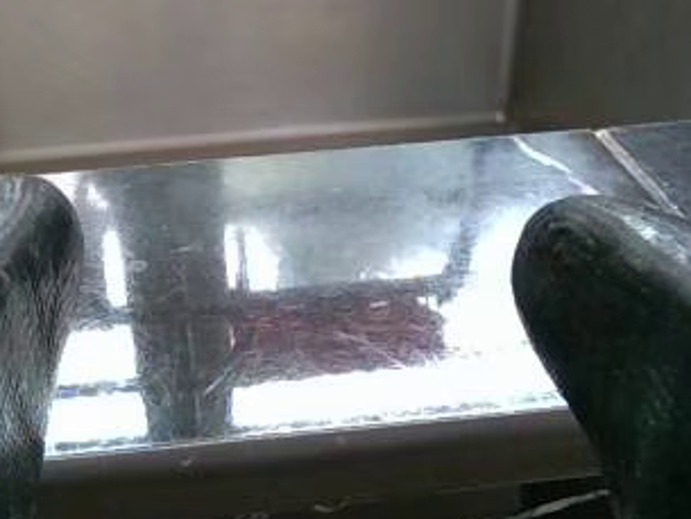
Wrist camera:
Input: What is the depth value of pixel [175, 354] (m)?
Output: About 0.140 metres from the camera.
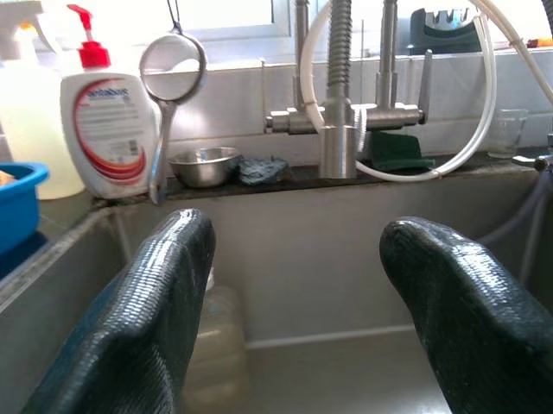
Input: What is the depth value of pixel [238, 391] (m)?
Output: About 0.405 metres from the camera.
